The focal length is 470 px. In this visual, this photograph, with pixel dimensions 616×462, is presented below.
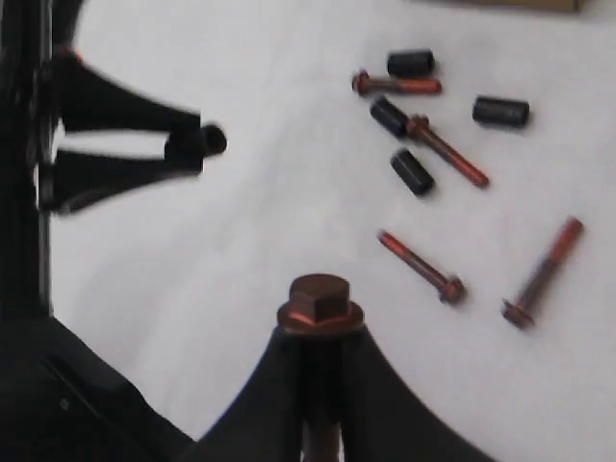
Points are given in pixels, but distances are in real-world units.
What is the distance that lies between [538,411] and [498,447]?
3.3 cm

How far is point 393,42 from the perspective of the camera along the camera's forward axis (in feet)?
1.329

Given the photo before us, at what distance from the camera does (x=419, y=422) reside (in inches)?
2.94

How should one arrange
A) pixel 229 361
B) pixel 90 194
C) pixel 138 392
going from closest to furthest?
pixel 90 194 → pixel 229 361 → pixel 138 392

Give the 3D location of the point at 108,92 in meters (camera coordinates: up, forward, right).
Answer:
(0.052, 0.210, -0.091)

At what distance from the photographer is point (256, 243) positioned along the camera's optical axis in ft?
1.417

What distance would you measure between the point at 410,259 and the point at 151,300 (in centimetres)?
28.3

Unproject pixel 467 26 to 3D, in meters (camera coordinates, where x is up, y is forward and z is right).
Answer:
(0.143, 0.372, 0.119)

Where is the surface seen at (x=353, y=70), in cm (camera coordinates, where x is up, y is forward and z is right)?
(12.4, 42.0, 3.5)

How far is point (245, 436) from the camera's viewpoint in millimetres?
72

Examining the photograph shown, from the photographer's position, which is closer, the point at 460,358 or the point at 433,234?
the point at 460,358

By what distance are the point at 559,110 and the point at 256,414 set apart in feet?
1.039

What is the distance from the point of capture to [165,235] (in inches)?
19.70

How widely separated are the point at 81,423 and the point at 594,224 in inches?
17.24

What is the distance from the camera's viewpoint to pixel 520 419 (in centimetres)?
28.8

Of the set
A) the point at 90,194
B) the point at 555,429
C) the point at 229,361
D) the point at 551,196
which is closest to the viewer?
the point at 90,194

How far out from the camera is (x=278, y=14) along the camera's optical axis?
1.601ft

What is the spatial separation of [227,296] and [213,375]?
6.9 centimetres

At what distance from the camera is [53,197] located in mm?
206

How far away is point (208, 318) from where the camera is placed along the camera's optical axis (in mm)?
440

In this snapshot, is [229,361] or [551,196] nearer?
[551,196]

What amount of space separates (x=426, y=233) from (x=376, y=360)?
0.265 metres

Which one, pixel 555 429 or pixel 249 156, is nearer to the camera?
pixel 555 429
